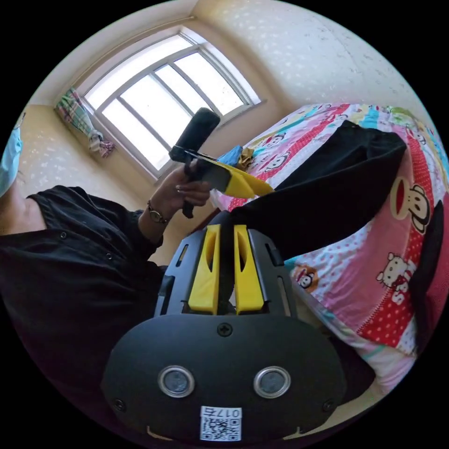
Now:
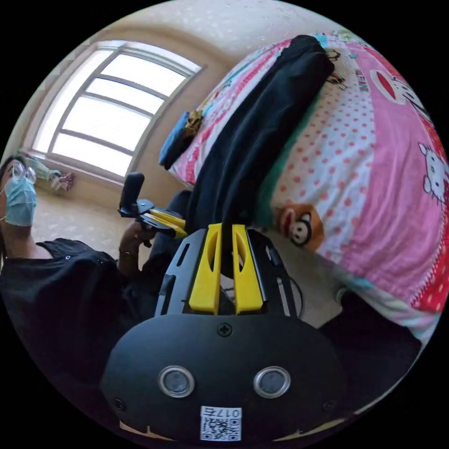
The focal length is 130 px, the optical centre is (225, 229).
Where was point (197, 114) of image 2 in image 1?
[249, 152]
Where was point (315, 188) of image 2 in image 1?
[320, 262]
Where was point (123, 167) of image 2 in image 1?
[161, 163]
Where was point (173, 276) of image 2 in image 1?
on the gripper
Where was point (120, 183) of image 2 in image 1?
[153, 175]
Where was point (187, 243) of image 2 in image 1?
on the gripper
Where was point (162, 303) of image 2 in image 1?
on the gripper
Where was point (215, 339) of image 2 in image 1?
on the gripper
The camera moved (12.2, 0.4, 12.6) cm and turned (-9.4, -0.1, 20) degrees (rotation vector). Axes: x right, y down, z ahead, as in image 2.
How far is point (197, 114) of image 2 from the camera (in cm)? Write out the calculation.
Same point in image 1: (249, 152)
Lens distortion: too large to triangulate
Depth by eye ≈ 59.0 cm
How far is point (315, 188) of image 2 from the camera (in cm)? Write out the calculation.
Same point in image 1: (320, 262)
Lens distortion: too large to triangulate
Depth by eye ≈ 12.7 cm
